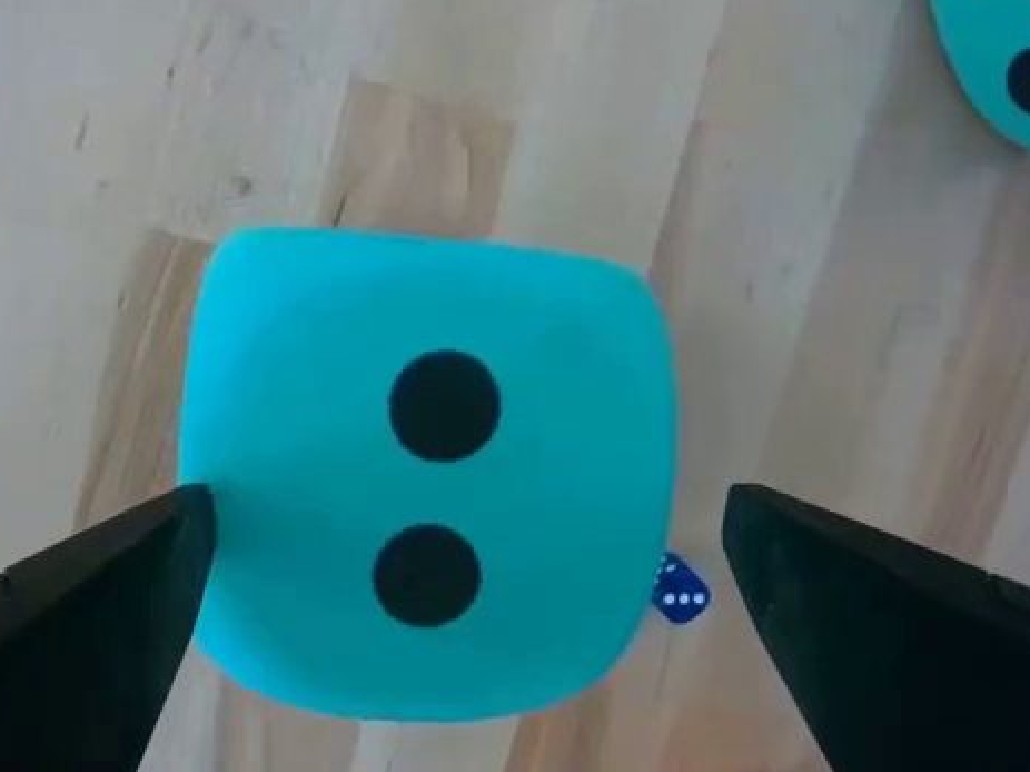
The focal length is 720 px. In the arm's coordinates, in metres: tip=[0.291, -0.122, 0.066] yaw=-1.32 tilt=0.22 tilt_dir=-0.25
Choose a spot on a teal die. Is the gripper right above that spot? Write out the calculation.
Teal die: pixel (430, 501)
Spot straight below the gripper: (475, 510)
Gap right in the image ≈ -0.007 m
Gap up in the image ≈ 0.002 m
Image right, in the arm's axes = (cos(yaw), sin(yaw)) = (cos(-1.32), sin(-1.32)) = (0.248, -0.969)
Image up, in the arm's axes = (-sin(yaw), cos(yaw)) = (0.969, 0.248)
Move = gap right × image right + gap up × image up = -0.007 × (0.248, -0.969) + 0.002 × (0.969, 0.248) = (0.000, 0.007) m
Goal = tip + move = (0.291, -0.122) + (0.000, 0.007) = (0.291, -0.115) m
Length of the move = √(0.000² + 0.007²) = 0.007 m
Lined up (within 0.02 m)? 0.007 < 0.02, so yes
